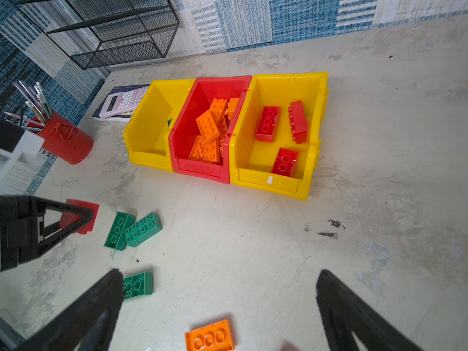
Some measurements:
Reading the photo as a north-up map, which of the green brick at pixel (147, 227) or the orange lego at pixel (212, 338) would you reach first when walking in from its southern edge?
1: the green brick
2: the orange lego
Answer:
2
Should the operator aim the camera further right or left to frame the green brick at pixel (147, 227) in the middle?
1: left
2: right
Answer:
1
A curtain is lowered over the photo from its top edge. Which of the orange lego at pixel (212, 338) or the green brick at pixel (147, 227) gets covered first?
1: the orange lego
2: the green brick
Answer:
2
